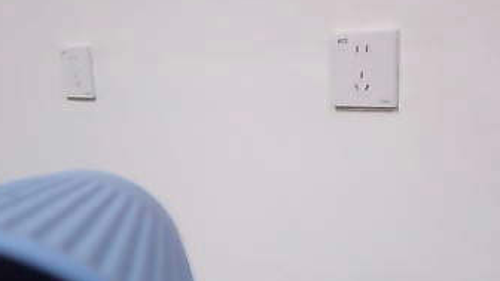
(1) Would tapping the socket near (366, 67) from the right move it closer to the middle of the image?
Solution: Yes.
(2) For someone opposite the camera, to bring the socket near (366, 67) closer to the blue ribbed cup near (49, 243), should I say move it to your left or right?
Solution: Right.
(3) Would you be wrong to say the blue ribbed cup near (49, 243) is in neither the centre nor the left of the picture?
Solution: Yes.
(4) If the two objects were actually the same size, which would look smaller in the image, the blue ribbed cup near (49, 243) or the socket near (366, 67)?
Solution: The socket.
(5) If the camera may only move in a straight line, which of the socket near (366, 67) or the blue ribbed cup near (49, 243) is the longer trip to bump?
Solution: The socket.
